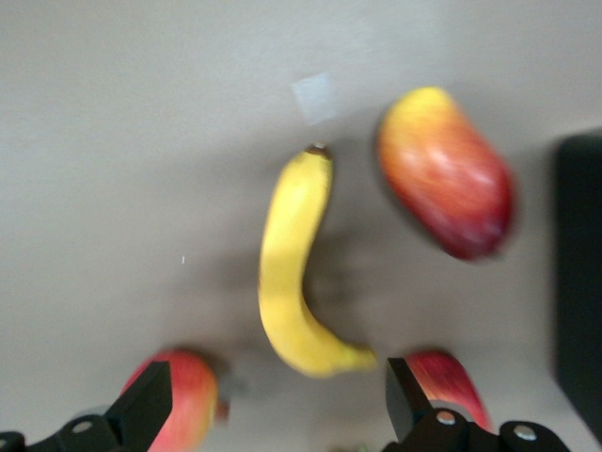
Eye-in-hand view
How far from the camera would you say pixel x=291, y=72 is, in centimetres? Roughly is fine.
24 cm

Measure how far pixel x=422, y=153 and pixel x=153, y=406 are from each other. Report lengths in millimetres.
181 mm

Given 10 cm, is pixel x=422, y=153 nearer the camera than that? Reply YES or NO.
NO

